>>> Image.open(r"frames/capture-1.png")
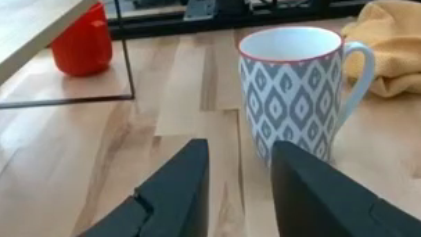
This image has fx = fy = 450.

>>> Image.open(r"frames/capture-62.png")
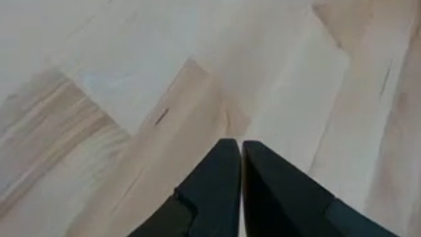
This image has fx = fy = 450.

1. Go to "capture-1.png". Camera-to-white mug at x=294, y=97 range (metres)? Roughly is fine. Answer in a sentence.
Measured from the camera, the white mug at x=294, y=97 is 0.32 metres away.
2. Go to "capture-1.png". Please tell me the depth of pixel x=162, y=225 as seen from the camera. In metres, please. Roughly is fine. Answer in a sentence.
Looking through the camera, pixel x=162, y=225 is about 0.07 metres away.
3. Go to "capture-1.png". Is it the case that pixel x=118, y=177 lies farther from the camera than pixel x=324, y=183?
Yes.
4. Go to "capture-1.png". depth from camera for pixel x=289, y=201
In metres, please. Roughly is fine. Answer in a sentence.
Along the camera's viewing axis, pixel x=289, y=201 is 0.09 metres out.
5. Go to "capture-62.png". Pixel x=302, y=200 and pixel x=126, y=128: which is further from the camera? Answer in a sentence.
Comparing pixel x=126, y=128 and pixel x=302, y=200, the more distant object is pixel x=126, y=128.
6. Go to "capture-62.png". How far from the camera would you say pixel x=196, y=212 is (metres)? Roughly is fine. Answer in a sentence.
The camera sees pixel x=196, y=212 at a depth of 0.07 metres.
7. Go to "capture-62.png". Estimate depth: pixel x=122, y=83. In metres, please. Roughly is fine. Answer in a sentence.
The camera is separated from pixel x=122, y=83 by 0.17 metres.
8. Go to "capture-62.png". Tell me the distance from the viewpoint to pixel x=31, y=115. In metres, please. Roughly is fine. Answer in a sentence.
Pixel x=31, y=115 lies at roughly 0.15 metres from the camera.
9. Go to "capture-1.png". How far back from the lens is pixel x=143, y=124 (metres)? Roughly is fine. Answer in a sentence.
Pixel x=143, y=124 lies at roughly 0.47 metres from the camera.
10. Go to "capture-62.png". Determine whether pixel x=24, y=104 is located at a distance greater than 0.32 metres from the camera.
No.
